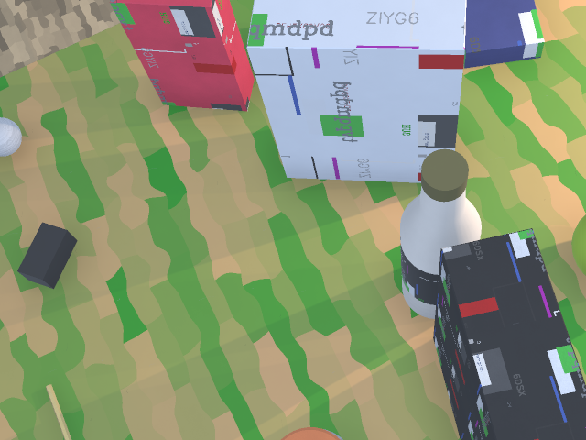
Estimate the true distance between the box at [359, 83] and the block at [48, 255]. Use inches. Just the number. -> 13.5
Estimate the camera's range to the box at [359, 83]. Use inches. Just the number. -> 24.9
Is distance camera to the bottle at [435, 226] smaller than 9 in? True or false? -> False.
